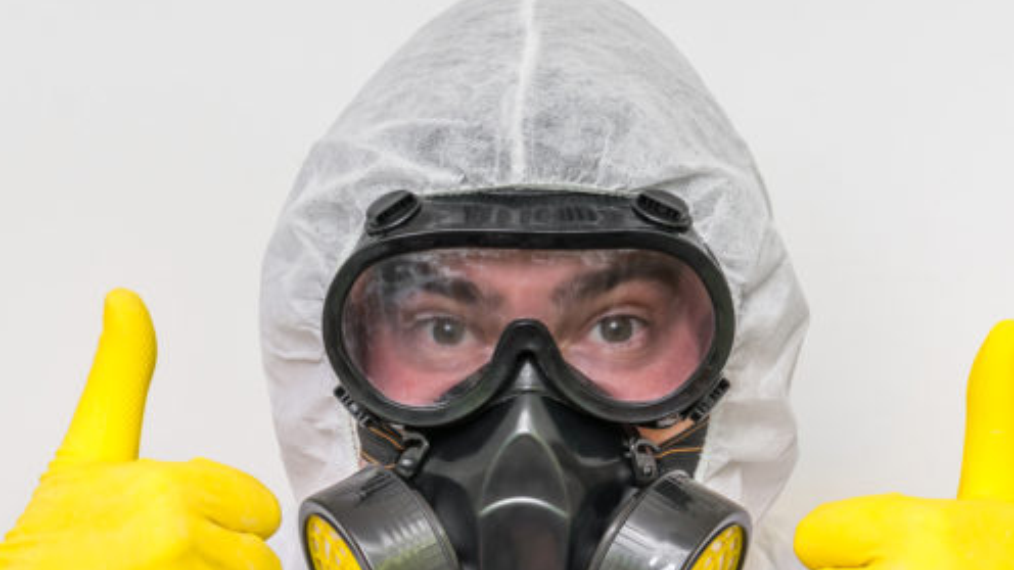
Operator: Can you estimate how far the goggles lens at (550, 289) is from the hazmat suit hood at (536, 133)?
A: 63 millimetres
B: 33 millimetres
Robot: A
Operator: From the camera, how far is the hazmat suit hood at (536, 133)?
A: 1615 millimetres
B: 859 millimetres
Robot: B
Operator: Longest side of the goggles frame — how long?
A: 221 millimetres
B: 150 millimetres
C: 328 millimetres
Robot: B
